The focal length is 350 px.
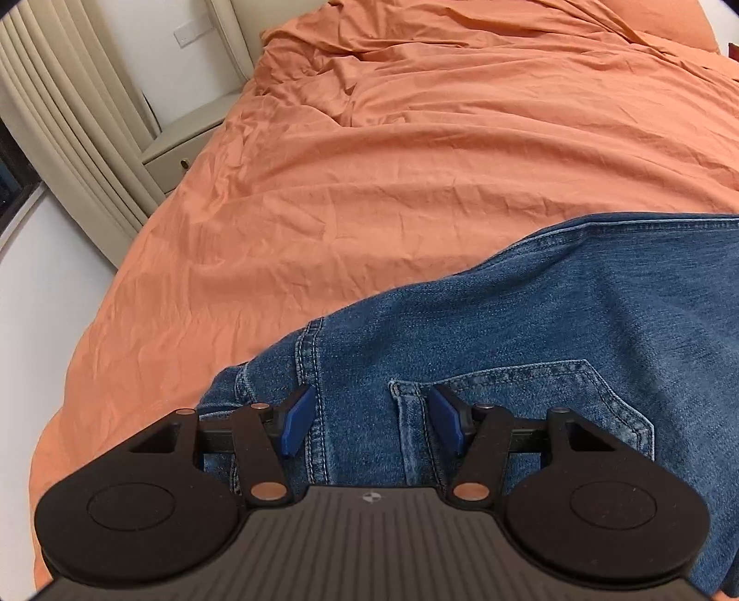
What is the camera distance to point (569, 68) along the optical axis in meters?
0.387

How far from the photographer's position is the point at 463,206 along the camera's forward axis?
0.253 m

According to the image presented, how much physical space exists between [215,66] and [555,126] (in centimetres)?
128.3

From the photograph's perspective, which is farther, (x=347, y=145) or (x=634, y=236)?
(x=347, y=145)

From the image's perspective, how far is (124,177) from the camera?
837mm

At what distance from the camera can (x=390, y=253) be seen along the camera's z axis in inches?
9.62

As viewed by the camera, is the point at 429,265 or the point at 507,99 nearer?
the point at 429,265

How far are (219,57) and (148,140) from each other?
421mm

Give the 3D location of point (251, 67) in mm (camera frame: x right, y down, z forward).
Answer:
(-390, -797, 877)

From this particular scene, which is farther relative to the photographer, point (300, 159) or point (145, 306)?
point (300, 159)

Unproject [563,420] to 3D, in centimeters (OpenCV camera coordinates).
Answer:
(5.6, 3.2, 8.5)

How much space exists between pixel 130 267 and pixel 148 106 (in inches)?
47.79

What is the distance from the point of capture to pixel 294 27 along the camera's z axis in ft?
2.131

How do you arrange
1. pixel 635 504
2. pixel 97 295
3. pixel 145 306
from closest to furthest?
1. pixel 635 504
2. pixel 145 306
3. pixel 97 295

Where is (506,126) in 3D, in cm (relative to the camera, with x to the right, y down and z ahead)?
(14.2, -19.1, 30.2)

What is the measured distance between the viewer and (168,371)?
0.223 metres

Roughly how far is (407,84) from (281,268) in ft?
1.187

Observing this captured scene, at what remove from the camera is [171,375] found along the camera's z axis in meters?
0.221

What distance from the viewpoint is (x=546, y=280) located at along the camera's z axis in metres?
0.179

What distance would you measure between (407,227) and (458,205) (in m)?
0.045

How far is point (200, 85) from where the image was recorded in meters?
1.030

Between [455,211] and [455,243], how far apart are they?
0.033 metres

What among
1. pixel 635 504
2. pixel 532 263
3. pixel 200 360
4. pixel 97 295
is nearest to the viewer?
pixel 635 504
